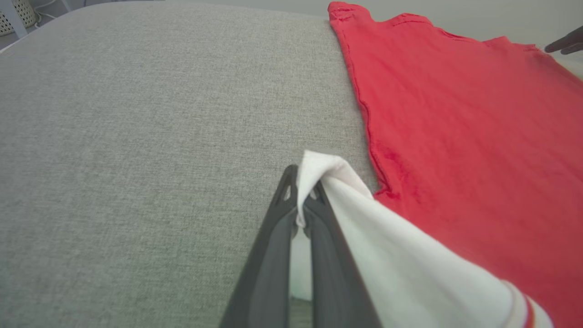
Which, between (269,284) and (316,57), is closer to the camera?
(269,284)

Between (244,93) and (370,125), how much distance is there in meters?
0.10

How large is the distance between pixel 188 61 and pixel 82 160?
11.6cm

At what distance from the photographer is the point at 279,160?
5.82 inches

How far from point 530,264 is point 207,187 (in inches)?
7.55

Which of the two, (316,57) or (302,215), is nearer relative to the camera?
(302,215)

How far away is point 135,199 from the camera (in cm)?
12.6

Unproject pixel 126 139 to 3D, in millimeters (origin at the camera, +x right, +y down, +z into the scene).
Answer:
(-111, -12, 148)

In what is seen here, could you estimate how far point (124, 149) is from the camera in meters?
0.14

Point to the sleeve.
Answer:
(392,255)

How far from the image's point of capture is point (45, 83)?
176mm

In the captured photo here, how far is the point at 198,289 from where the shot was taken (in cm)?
10.6

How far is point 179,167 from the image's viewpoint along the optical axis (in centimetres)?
13.9

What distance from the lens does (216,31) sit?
0.24m

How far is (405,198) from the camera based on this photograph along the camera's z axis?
135 mm

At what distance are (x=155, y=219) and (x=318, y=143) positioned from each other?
110 mm

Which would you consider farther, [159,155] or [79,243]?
[159,155]

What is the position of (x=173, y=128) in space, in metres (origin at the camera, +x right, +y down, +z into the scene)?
(-0.083, -0.020, 0.155)
